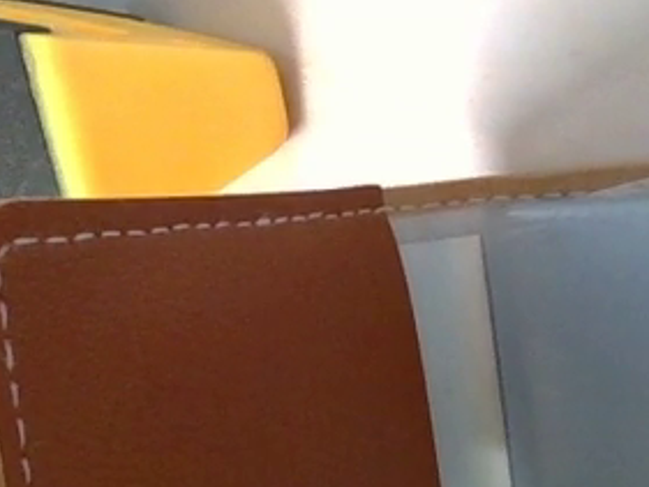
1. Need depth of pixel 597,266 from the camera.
roughly 10 cm
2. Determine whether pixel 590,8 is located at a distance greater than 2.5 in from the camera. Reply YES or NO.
YES
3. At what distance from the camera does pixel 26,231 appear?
roughly 7 cm
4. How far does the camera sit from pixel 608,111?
roughly 11 cm
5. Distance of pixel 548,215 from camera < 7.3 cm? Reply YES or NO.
NO
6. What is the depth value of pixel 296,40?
roughly 14 cm
